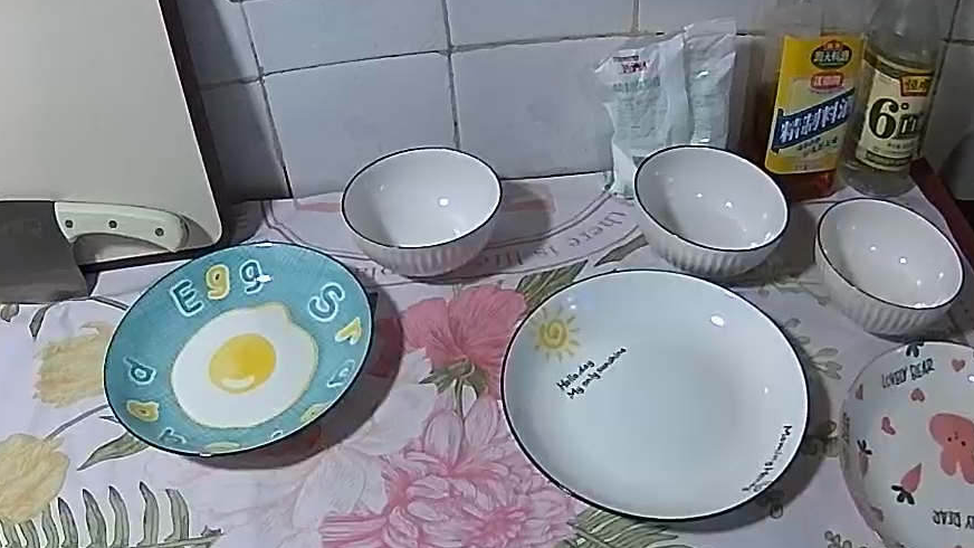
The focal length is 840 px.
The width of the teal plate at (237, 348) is 20.0 cm.
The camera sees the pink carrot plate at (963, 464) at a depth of 46.9 cm.
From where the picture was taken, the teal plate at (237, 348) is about 61.4 cm away.
